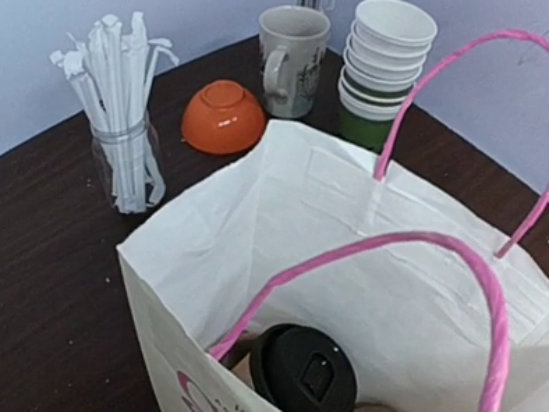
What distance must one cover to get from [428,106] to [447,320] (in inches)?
22.59

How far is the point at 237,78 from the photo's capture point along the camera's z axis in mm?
718

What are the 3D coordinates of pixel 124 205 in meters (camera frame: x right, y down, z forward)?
(-0.171, -0.002, 0.519)

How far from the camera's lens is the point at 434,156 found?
0.626 m

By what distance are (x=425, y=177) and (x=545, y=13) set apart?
281 millimetres

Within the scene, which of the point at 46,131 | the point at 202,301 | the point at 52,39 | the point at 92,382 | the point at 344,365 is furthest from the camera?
the point at 46,131

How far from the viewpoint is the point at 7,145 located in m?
0.619

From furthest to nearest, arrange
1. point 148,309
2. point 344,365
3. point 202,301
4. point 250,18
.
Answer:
point 250,18 → point 344,365 → point 202,301 → point 148,309

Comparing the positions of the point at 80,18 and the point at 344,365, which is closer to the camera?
the point at 344,365

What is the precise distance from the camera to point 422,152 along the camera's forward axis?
63.0 centimetres

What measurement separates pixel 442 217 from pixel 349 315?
0.367 feet

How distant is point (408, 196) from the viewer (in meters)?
0.233

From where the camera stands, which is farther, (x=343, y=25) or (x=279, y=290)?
(x=343, y=25)

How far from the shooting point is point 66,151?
1.993 ft

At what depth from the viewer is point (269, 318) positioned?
345 mm

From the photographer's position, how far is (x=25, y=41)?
54.8cm

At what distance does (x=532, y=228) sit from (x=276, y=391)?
0.440 meters

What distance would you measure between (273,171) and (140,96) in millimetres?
240

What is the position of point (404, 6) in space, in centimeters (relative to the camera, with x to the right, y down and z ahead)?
(13.8, -22.3, 47.2)

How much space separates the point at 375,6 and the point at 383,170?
30.6 cm

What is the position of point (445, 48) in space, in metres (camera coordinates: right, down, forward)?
(0.260, -0.251, 0.671)

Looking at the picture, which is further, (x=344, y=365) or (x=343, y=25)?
(x=343, y=25)

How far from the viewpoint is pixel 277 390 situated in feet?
0.925
